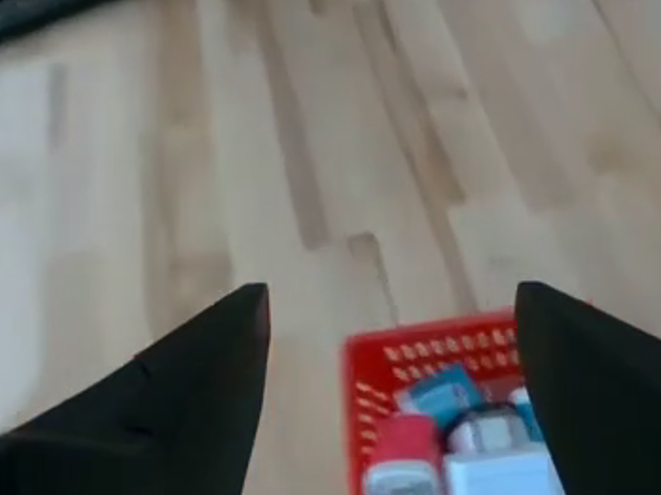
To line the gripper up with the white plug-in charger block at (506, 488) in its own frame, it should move 5 centimeters right and 11 centimeters down.
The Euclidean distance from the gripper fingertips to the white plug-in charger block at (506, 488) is 13 centimeters.
